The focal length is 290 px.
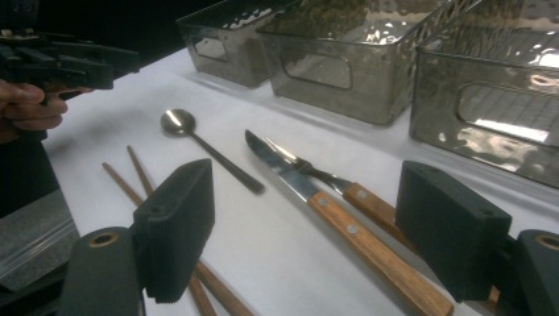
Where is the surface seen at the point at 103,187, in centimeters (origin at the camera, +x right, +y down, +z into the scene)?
(-17.0, 2.9, 27.6)

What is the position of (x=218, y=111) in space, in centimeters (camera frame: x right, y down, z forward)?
(-7.3, -5.6, 34.5)

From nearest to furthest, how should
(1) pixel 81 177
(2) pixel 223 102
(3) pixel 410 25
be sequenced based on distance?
(1) pixel 81 177
(2) pixel 223 102
(3) pixel 410 25

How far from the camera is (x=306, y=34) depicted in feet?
1.17

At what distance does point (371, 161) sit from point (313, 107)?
0.341 ft

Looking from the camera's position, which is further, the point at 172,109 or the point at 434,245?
the point at 172,109

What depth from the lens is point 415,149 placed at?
0.756 feet

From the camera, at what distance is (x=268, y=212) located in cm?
21.2

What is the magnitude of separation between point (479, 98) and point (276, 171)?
14.5 centimetres

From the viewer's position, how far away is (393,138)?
24.6cm

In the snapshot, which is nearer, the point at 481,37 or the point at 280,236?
the point at 280,236

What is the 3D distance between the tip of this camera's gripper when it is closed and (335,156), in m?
0.14

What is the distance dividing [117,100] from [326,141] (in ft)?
1.11

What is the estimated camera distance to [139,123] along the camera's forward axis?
363mm

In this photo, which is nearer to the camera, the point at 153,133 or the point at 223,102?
the point at 153,133

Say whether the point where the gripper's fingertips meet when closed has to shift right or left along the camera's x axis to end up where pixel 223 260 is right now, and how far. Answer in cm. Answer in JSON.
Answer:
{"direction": "left", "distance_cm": 4.6}

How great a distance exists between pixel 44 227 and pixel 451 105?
152.1 cm

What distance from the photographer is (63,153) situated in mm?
340

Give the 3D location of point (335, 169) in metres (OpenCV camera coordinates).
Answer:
(0.046, 0.009, 0.232)

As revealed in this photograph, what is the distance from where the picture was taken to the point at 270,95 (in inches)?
13.73

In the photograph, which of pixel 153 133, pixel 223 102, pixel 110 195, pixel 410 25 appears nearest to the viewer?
pixel 110 195

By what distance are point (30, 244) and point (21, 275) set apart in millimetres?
152

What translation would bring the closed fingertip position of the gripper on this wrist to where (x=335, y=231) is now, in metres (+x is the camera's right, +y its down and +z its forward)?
(0.026, 0.039, 0.065)

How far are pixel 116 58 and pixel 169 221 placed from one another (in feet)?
1.08

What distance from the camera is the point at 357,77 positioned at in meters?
0.24

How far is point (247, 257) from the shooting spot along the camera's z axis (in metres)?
0.19

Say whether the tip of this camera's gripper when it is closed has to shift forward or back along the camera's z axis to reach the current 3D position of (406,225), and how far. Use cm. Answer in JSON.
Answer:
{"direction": "back", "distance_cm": 1.7}
